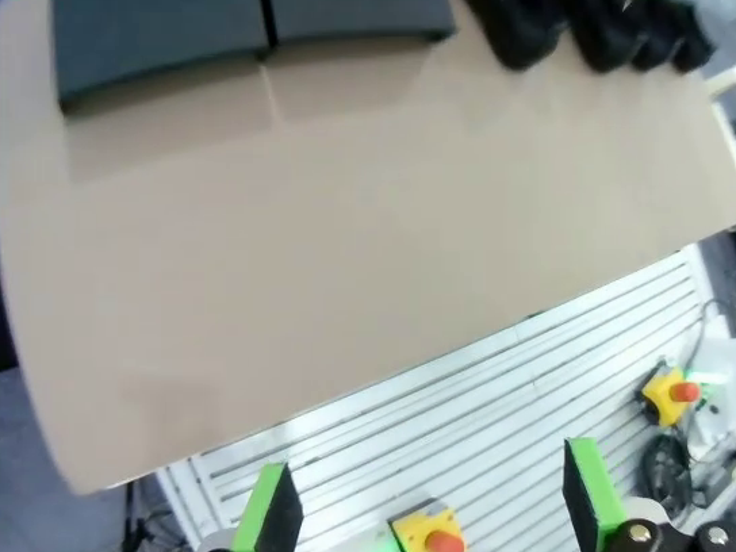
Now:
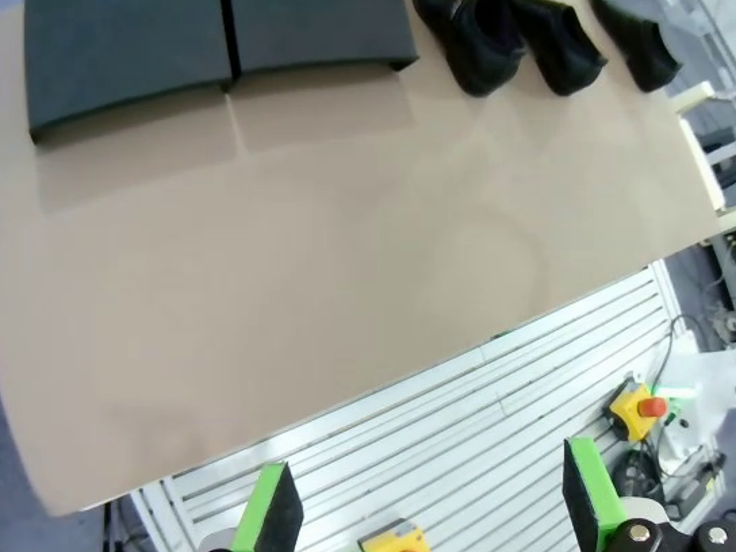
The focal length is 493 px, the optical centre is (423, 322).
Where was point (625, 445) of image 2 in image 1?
[656, 430]
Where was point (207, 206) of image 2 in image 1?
[242, 176]
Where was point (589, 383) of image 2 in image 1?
[622, 366]
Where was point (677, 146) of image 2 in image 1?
[710, 130]
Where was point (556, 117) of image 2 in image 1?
[593, 96]
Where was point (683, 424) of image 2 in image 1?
[714, 410]
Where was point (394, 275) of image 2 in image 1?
[433, 249]
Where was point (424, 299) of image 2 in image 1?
[462, 275]
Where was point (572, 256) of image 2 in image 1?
[610, 235]
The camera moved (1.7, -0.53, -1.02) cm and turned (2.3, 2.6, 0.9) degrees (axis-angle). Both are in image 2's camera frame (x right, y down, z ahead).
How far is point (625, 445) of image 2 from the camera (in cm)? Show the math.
In image 1: (656, 430)
Lens distortion: too large to triangulate
Estimated depth ≈ 85.1 cm
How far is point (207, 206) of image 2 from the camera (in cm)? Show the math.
In image 1: (242, 176)
Lens distortion: too large to triangulate
Estimated depth ≈ 45.5 cm
